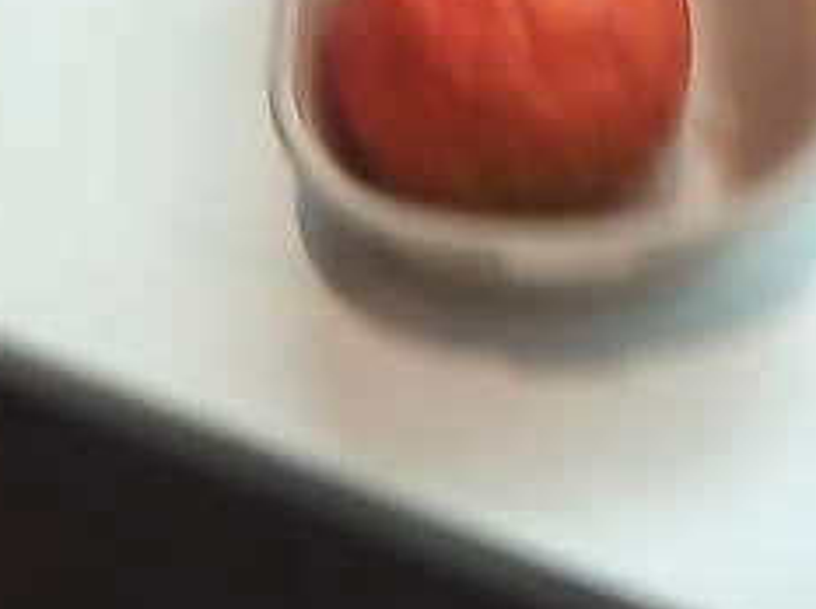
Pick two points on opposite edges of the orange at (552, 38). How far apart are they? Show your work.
Physical size ~ 7.0 cm
Edge pixels: (327, 38), (688, 38)
Size in the image = 688 - 327 = 361 px
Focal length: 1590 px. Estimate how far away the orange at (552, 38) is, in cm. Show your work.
Distance from the camera = focal length * physical size / size in the image = 1590 * 7.0 / 361 = 30.8 cm
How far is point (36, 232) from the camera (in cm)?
36.2
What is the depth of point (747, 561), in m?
0.301
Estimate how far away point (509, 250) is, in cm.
28.9
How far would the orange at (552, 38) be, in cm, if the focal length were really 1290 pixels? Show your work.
Distance from the camera = focal length * physical size / size in the image = 1290 * 7.0 / 361 = 25.0 cm
